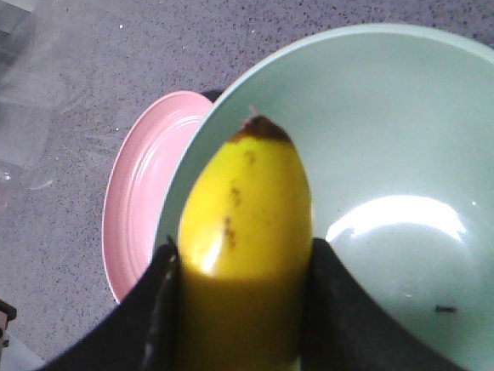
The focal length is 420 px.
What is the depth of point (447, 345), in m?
0.193
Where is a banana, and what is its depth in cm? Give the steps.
Pixel: (245, 231)
Opposite edges: (178, 242), (310, 245)
Apparent size = sqrt((310 - 178)^2 + (245 - 242)^2) = 132 px
Actual size: about 3.0 cm
Distance = focal length * actual size / apparent size = 420 * 3.0 / 132 = 9.5 cm
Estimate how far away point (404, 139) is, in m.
0.198
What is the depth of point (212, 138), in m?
0.213
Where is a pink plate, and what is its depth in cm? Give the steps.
Pixel: (155, 145)
Opposite edges: (106, 275), (180, 91)
Apparent size = sqrt((180 - 106)^2 + (275 - 91)^2) = 198 px
Actual size: about 18.6 cm
Distance = focal length * actual size / apparent size = 420 * 18.6 / 198 = 39.5 cm
